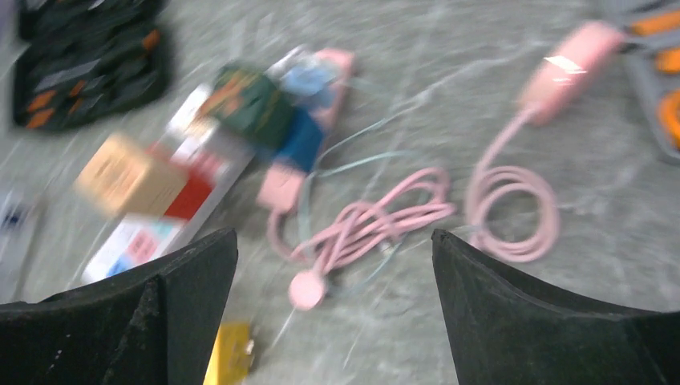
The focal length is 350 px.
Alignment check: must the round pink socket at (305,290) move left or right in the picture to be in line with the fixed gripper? Right.
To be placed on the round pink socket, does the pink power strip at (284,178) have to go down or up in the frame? Down.
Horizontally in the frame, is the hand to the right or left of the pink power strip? Right.
